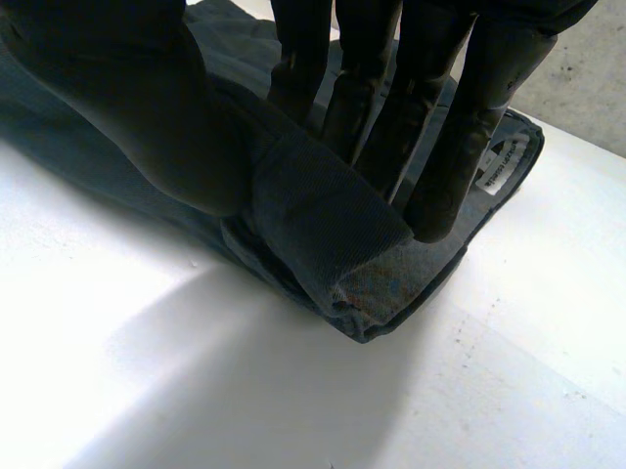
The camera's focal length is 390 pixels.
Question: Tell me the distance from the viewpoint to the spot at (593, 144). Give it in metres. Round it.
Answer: 0.57

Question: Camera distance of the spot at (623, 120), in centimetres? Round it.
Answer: 54

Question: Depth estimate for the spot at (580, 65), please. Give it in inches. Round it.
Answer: 21

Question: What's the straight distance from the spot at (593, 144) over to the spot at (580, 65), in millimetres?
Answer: 115

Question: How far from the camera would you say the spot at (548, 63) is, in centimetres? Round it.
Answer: 56

